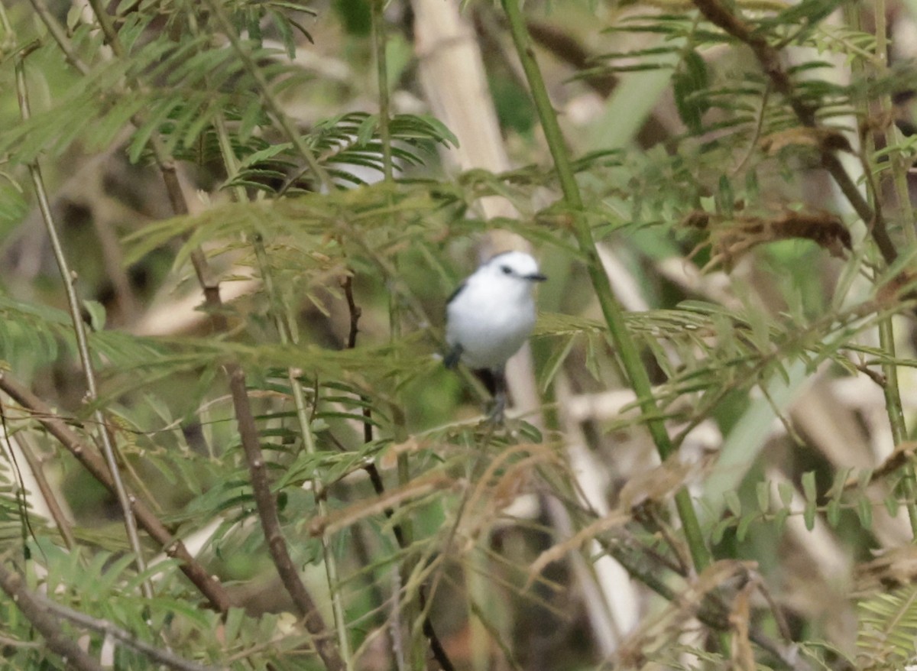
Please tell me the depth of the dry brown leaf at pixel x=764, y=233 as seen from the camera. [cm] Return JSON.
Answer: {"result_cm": 75.8}
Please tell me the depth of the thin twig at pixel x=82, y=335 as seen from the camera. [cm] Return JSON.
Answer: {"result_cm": 89.9}
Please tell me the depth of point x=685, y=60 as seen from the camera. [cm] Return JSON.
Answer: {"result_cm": 81.7}
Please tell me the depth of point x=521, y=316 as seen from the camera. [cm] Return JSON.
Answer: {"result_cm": 94.2}
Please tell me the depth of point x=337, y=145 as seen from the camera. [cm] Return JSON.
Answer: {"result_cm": 95.8}
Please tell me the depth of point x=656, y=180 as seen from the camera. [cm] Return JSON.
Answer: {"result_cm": 79.9}
